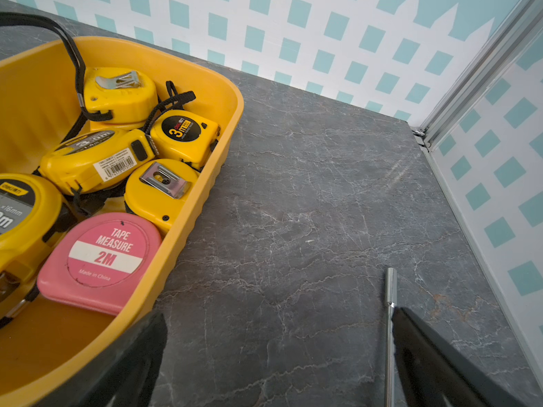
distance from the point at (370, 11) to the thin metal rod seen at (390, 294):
0.376 m
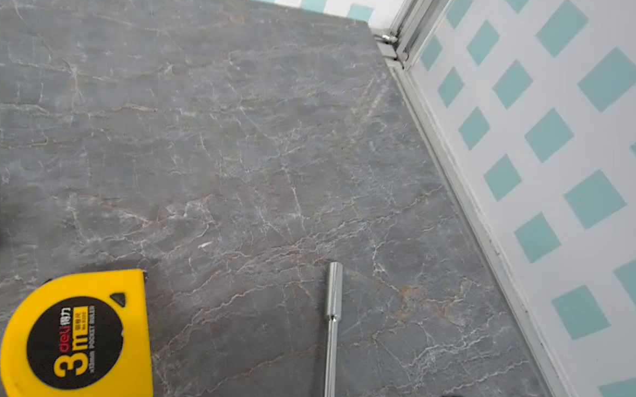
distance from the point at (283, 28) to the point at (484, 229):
0.275 m
